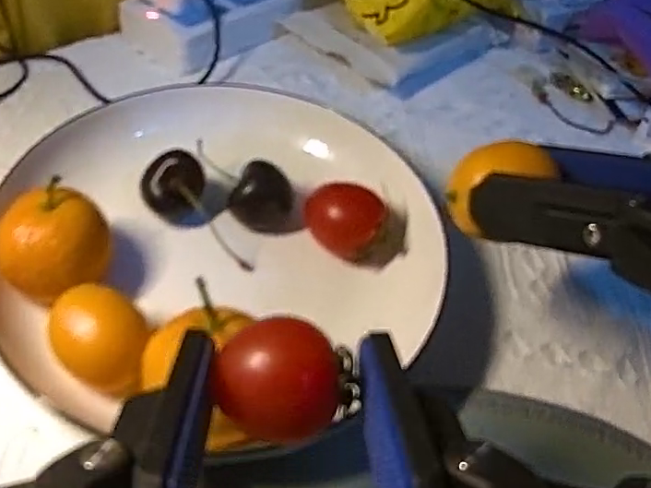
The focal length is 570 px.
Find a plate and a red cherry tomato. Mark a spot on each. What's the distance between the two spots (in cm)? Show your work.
Plate: pixel (104, 148), depth ~ 24.4 cm
Red cherry tomato: pixel (274, 377), depth ~ 10.4 cm
Offset across the image ~ 9.8 cm
Depth offset = 24.4 - 10.4 = 14.0 cm
Total distance = sqrt(offset across the image**2 + depth offset**2) = sqrt(9.8**2 + 14.0**2) = 17.1 cm
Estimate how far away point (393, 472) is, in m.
0.081
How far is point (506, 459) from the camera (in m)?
0.075
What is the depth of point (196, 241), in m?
0.228
